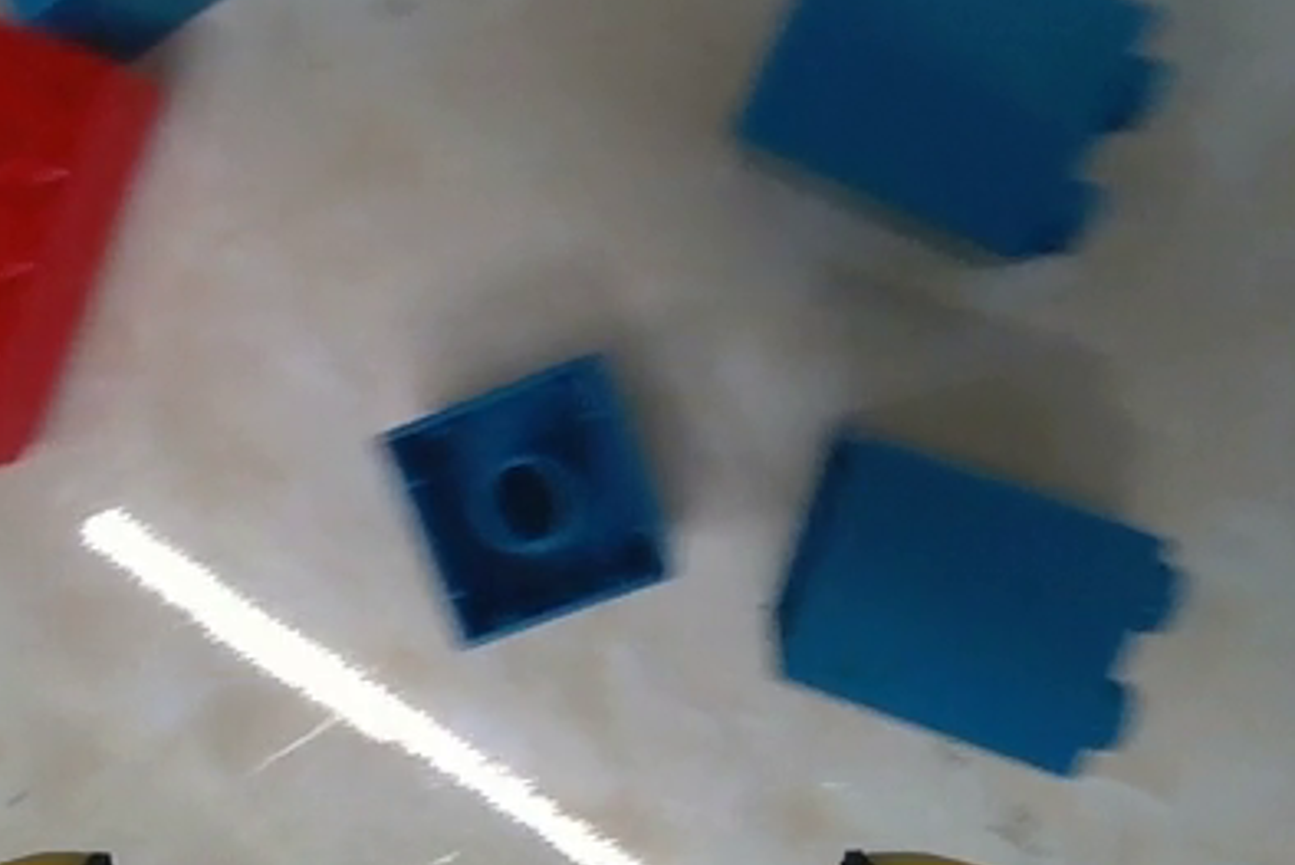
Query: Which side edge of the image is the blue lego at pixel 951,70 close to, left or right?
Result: Right
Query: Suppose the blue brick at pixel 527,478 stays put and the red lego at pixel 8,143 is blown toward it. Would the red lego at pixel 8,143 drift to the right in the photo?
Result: Yes
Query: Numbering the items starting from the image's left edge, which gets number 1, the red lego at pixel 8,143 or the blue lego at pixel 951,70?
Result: The red lego
